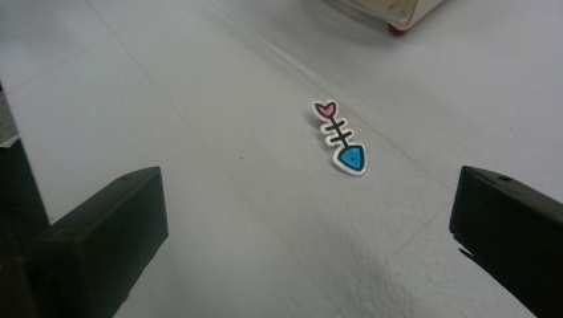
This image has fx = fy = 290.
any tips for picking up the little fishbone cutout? it looks thin and flat, so come in low and pinch it gently by its edges so it doesn't bend.
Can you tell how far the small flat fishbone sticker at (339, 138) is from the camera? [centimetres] It's about 18.5 cm away.
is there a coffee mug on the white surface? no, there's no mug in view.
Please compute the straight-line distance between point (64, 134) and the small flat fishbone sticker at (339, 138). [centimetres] roughly 21.0 cm
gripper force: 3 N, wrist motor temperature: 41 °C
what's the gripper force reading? 3 N
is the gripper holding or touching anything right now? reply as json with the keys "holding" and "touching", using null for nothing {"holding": null, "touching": null}
